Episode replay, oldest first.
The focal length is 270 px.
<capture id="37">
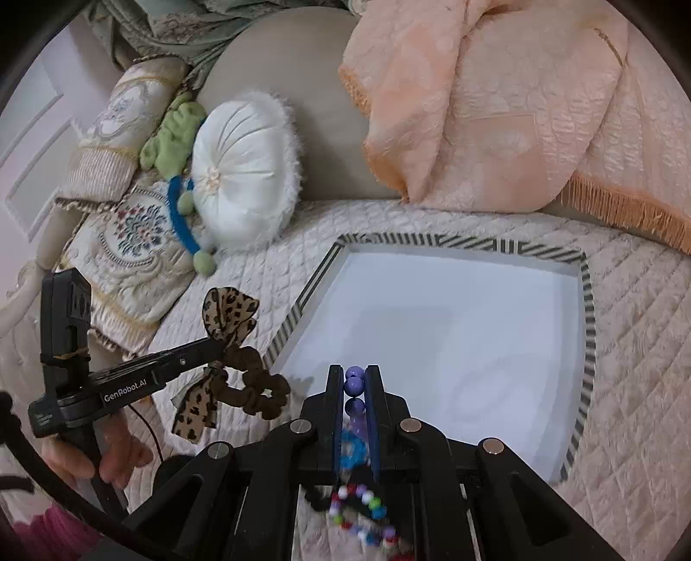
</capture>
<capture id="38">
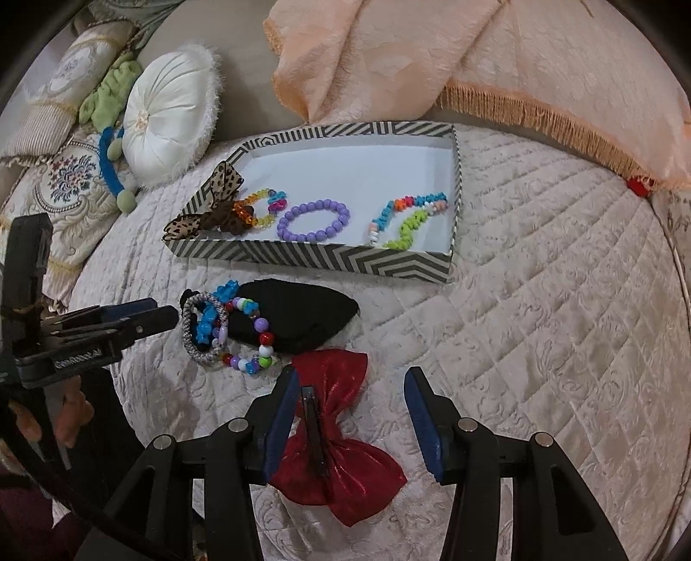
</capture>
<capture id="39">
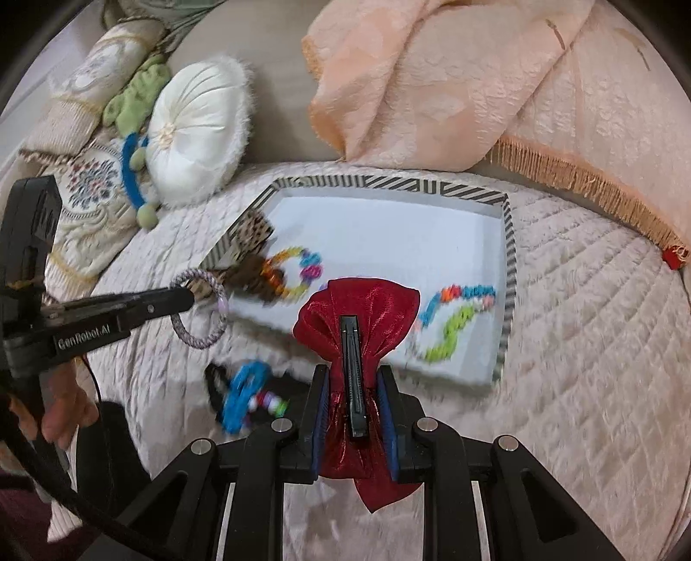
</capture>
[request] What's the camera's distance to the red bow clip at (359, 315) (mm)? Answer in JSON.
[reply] {"value_mm": 121}
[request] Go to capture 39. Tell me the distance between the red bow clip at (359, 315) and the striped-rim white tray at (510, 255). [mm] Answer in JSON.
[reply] {"value_mm": 175}
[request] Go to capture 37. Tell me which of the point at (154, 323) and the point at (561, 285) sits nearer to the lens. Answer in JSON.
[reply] {"value": "point at (561, 285)"}
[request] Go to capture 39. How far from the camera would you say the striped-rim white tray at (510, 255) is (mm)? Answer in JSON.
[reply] {"value_mm": 208}
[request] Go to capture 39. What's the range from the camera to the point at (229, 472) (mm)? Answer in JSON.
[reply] {"value_mm": 61}
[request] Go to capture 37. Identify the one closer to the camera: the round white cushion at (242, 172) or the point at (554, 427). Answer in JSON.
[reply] {"value": "point at (554, 427)"}
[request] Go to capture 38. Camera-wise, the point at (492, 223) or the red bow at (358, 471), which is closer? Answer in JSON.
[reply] {"value": "red bow at (358, 471)"}
